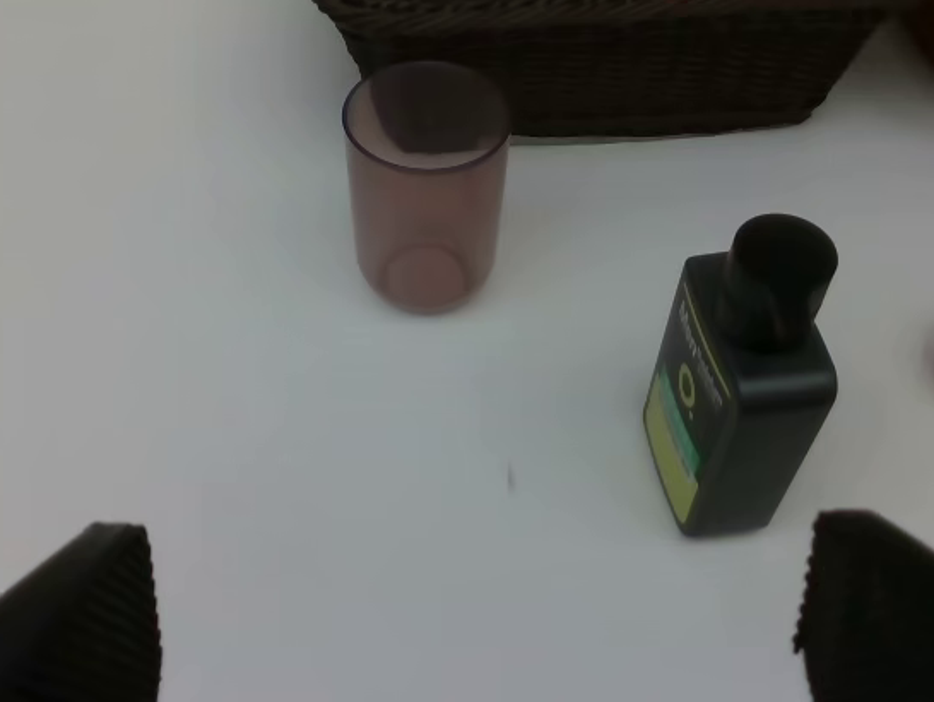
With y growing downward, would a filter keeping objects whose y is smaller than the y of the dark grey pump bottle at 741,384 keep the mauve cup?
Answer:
Yes
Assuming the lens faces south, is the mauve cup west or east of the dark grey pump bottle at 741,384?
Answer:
East
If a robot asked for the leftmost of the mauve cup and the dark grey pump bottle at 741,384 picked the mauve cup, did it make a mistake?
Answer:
No
